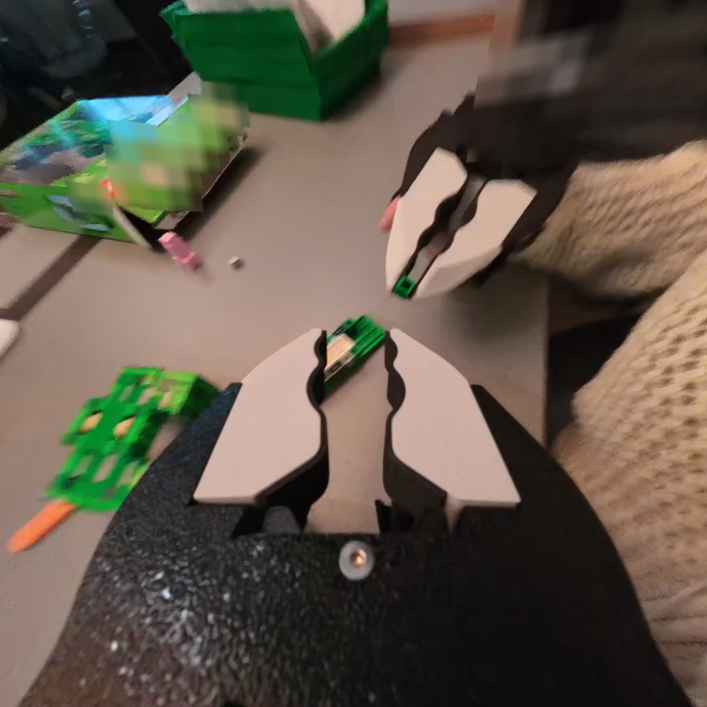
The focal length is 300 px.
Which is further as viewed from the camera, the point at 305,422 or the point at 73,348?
the point at 73,348

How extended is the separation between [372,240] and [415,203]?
163 millimetres

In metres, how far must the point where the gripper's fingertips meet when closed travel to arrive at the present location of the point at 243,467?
0.087

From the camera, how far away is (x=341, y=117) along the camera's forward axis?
0.479 meters

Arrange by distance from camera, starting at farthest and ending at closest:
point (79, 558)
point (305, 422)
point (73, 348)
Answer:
point (73, 348) > point (79, 558) > point (305, 422)

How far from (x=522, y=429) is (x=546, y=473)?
13 mm

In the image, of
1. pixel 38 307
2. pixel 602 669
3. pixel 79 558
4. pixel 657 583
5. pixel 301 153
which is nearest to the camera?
pixel 602 669

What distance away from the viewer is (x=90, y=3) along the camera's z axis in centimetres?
221.1

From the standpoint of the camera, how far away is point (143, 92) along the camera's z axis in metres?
2.502

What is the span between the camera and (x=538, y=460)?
71 mm

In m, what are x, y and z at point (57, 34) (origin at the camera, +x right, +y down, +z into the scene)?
(-2.197, -2.373, 2.206)

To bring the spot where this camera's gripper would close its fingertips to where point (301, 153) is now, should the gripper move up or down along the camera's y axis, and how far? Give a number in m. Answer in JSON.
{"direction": "up", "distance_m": 0.291}

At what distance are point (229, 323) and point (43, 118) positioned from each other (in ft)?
11.253

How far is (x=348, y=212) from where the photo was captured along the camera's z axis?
0.360 m

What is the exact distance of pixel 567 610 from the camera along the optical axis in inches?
1.74

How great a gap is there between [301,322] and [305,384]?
20.4cm

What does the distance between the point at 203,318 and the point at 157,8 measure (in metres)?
1.307

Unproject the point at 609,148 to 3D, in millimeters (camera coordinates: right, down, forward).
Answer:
(257, -205, 297)

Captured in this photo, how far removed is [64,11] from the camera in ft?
7.147

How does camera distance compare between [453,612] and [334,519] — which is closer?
[453,612]

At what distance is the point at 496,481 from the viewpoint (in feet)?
0.217

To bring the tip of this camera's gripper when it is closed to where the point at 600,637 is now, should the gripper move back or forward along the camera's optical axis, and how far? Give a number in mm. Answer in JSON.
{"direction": "back", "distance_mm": 101}

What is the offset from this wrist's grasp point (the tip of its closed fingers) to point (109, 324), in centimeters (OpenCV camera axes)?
(-27.2, -2.3, 18.7)

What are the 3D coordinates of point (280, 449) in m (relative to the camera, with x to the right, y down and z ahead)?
(-0.018, 0.024, 0.073)

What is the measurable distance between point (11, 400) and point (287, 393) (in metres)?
0.388

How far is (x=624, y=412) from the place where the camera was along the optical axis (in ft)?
0.577
